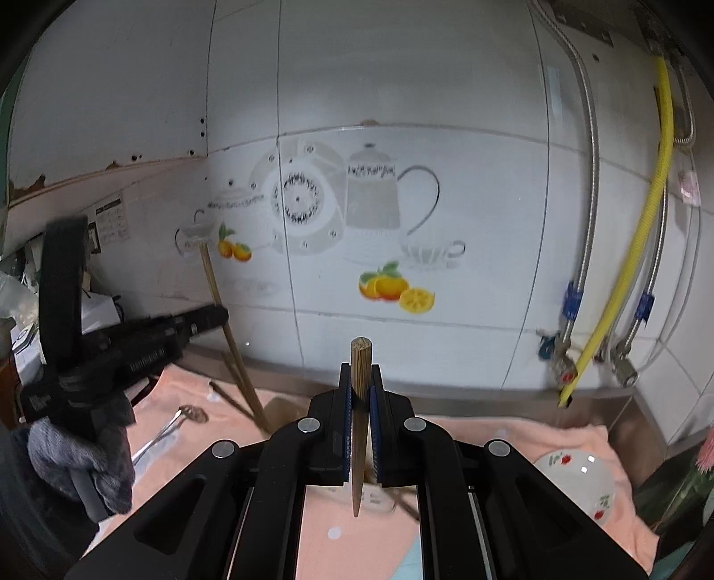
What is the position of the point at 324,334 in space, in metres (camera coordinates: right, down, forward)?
(-0.049, 0.047, 0.411)

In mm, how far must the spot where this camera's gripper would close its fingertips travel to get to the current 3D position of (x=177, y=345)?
106

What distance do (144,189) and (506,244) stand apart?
60.0cm

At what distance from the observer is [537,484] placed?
0.048 meters

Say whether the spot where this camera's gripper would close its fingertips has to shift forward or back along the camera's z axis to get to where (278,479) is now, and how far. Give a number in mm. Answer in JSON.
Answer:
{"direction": "back", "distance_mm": 74}

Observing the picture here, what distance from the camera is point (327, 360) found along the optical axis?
434 mm

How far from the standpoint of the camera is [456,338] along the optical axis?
36.2 cm

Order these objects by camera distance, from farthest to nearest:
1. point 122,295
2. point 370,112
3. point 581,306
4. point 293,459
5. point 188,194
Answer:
1. point 122,295
2. point 188,194
3. point 581,306
4. point 370,112
5. point 293,459

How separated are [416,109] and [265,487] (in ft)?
1.097

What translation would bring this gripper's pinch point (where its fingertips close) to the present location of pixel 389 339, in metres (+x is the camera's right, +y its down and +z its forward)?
(0.046, 0.014, 0.258)

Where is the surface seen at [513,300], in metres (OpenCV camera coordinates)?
(0.204, -0.004, 0.317)

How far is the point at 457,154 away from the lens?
10.14 inches

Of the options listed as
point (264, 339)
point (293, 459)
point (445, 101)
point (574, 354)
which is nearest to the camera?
point (293, 459)

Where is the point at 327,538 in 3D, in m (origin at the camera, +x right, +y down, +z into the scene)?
(-0.040, 0.327, 0.276)

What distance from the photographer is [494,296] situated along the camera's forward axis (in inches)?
12.62

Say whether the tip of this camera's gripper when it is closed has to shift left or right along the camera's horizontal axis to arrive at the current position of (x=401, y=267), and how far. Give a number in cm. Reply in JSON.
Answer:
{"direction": "right", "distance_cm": 5.4}

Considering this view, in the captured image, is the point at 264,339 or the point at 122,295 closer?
the point at 264,339

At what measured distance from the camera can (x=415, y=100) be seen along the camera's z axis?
0.239 m

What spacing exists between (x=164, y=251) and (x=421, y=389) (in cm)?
51.6

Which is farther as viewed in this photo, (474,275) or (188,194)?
(188,194)

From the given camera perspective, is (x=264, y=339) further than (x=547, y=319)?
Yes

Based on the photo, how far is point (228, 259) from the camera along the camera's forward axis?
0.392 meters

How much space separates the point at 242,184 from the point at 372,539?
52.5 cm

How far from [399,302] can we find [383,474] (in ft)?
0.986

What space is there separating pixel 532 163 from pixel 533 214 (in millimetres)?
61

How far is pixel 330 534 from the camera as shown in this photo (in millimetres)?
283

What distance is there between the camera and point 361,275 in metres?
0.353
